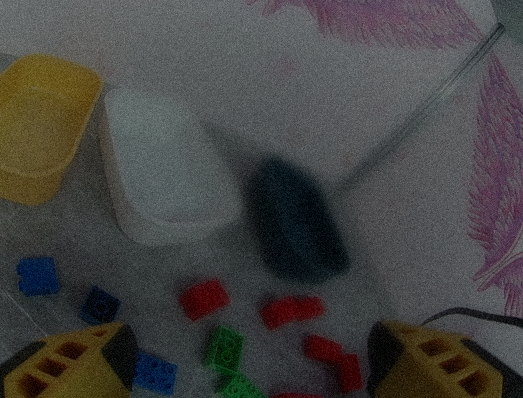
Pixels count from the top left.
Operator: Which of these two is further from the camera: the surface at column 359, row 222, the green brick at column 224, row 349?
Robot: The surface at column 359, row 222.
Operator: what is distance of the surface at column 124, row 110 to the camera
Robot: ~37.4 centimeters.
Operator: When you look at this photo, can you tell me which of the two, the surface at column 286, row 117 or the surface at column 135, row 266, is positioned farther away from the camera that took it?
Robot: The surface at column 286, row 117.
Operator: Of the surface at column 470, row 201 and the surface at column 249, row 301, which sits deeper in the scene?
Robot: The surface at column 470, row 201.
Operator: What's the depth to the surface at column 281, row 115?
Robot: ~63.0 centimeters.
